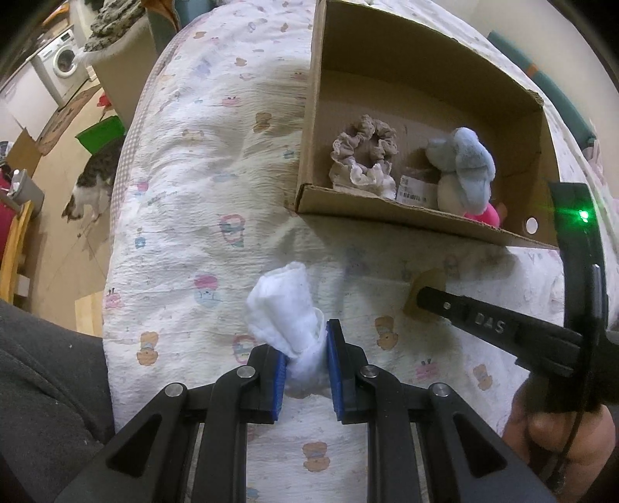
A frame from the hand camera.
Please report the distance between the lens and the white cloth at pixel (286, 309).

Looks like 88 mm.

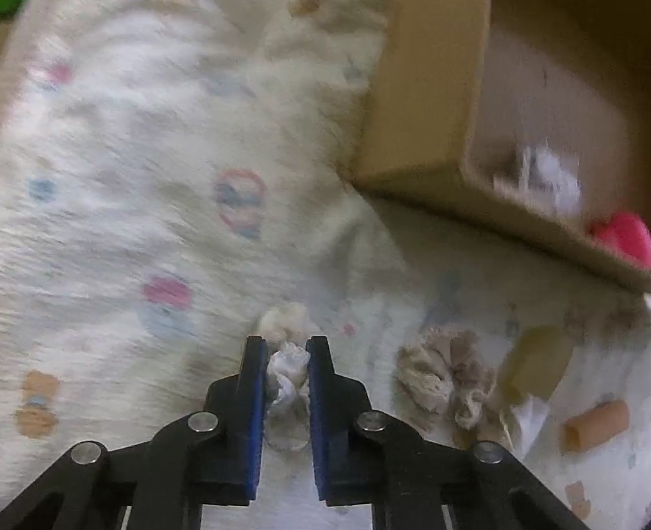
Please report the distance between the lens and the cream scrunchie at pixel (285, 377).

Looks like 116 mm.

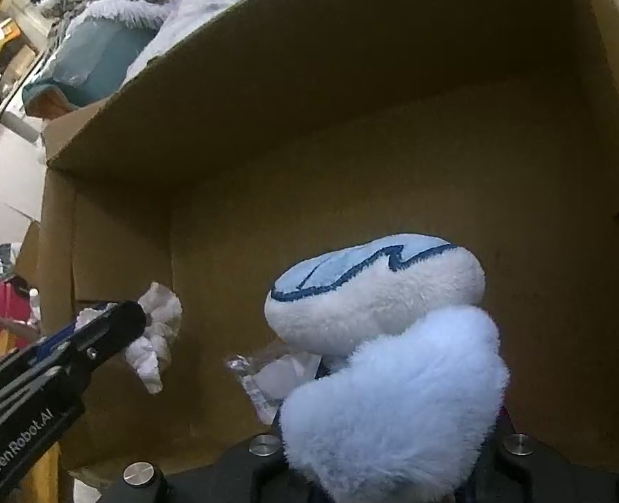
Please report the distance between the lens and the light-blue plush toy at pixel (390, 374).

Looks like 73 mm.

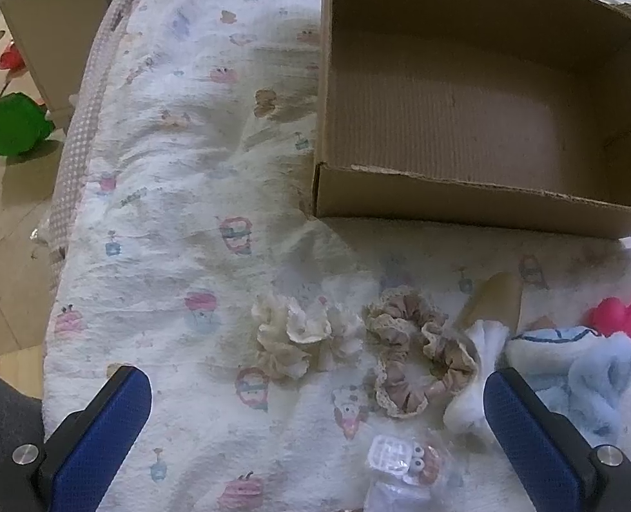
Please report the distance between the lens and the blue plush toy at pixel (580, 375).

Looks like 165 mm.

